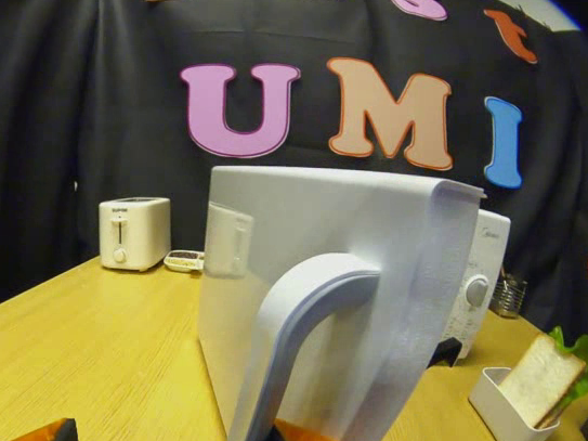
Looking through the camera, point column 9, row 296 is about 55cm away.
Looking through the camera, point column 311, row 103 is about 83cm away.
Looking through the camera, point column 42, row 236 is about 68cm away.
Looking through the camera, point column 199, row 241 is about 89cm away.
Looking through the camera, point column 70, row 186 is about 80cm away.
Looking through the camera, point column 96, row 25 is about 80cm away.
